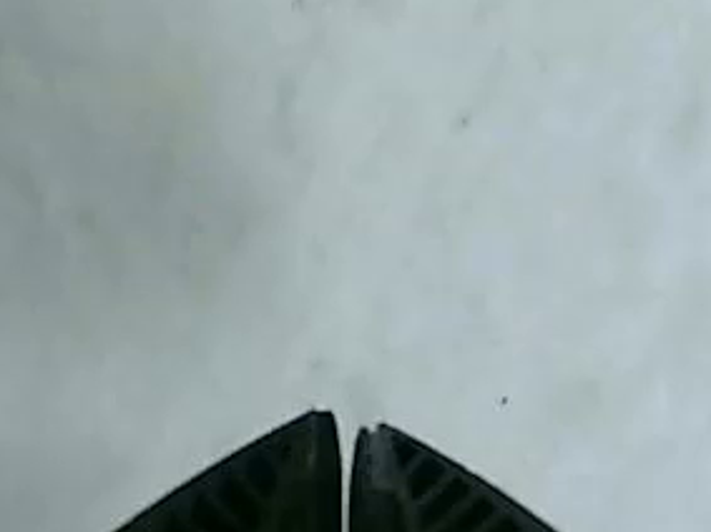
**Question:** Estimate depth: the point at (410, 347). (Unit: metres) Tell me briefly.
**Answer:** The point at (410, 347) sits 0.174 meters from the camera.

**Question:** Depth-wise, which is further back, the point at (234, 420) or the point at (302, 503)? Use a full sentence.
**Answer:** Between the point at (234, 420) and the point at (302, 503), the more distant from the lens is the point at (234, 420).

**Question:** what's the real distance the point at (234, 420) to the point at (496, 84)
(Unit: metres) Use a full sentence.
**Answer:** From the point at (234, 420) to the point at (496, 84) it is 0.065 meters.

